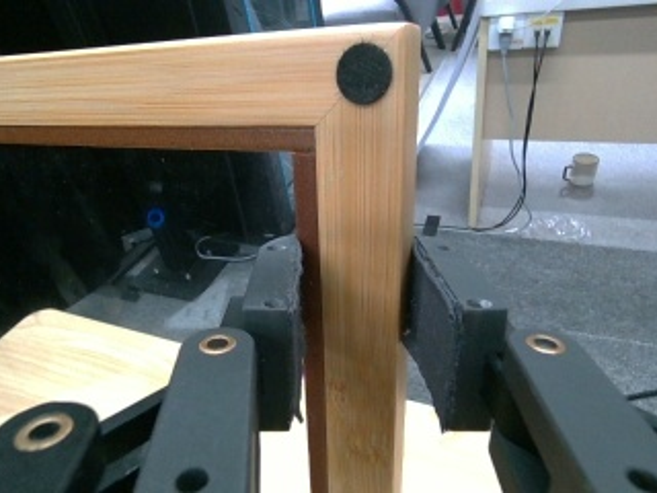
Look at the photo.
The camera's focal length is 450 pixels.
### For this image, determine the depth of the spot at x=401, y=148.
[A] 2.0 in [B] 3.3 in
B

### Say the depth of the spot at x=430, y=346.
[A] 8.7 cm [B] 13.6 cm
A

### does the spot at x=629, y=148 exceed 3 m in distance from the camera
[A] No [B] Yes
A

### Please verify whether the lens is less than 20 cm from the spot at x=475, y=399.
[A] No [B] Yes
B

